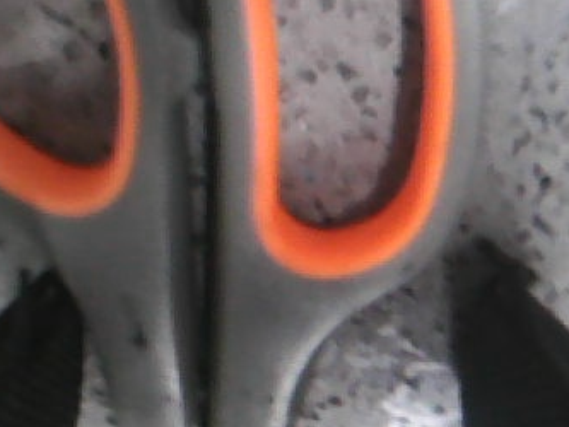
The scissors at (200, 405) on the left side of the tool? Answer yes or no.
yes
